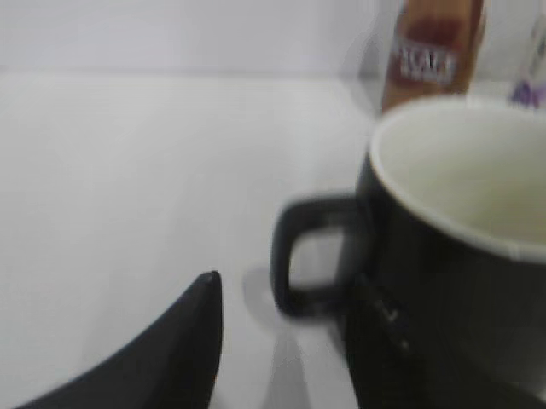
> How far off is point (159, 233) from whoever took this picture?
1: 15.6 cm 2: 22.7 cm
2
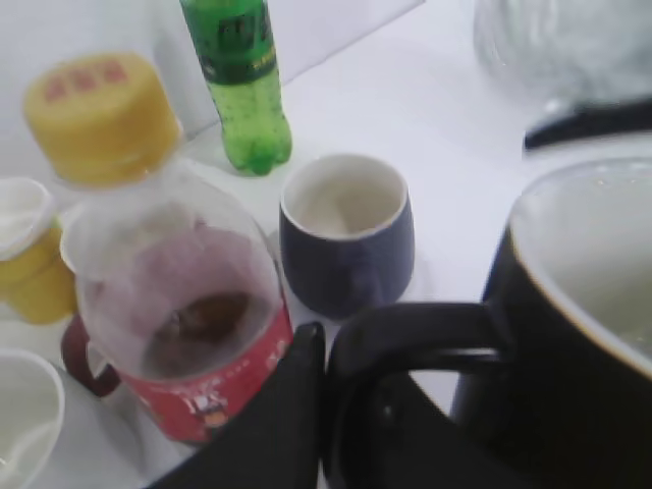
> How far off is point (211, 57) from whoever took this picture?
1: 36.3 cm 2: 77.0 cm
1
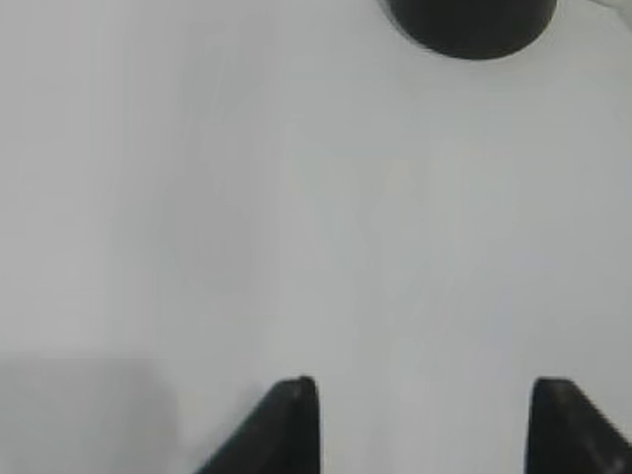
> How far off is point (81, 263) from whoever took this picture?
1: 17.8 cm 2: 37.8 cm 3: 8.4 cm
2
